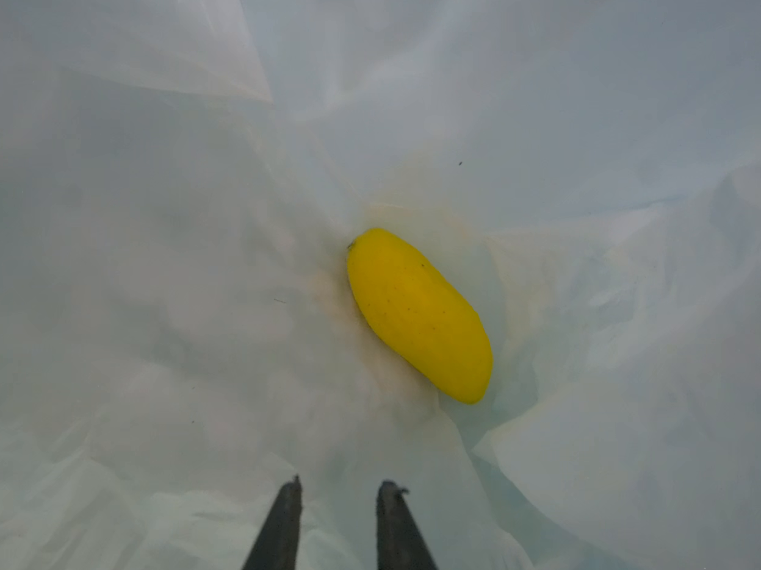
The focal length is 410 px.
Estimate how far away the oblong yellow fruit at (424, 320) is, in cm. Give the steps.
Actual span ≈ 12.3 cm
Edges: (351, 244), (487, 386)
Span in the image = sqrt((487 - 351)^2 + (386 - 244)^2) = 197 px
Distance from the camera = focal length * actual span / span in the image = 410 * 12.3 / 197 = 25.6 cm
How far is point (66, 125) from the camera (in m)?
0.214
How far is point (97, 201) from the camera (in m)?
0.210
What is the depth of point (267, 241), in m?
0.254
